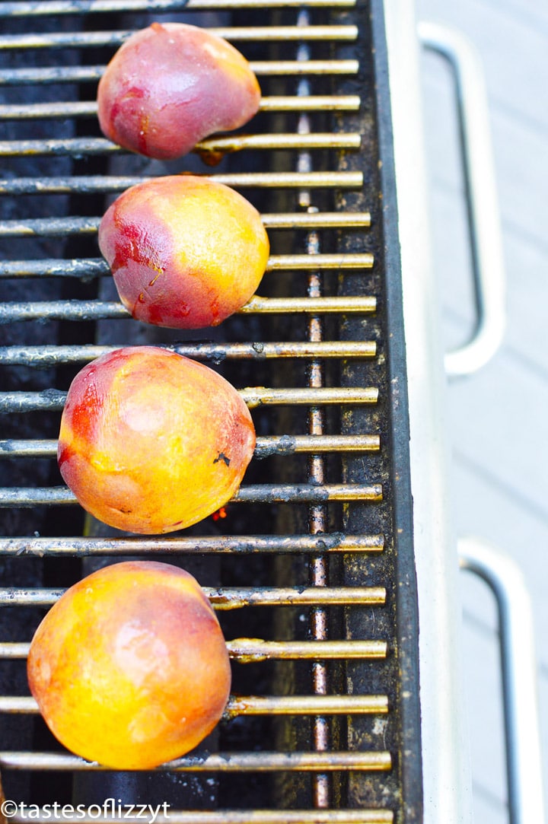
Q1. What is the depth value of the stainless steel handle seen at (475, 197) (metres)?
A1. 0.447 metres

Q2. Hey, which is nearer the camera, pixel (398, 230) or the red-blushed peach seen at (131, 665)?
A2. the red-blushed peach seen at (131, 665)

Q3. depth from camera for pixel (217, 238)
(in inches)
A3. 14.2 inches

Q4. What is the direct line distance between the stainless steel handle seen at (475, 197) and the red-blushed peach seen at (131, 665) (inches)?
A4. 9.9 inches

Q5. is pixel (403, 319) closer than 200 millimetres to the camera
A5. no

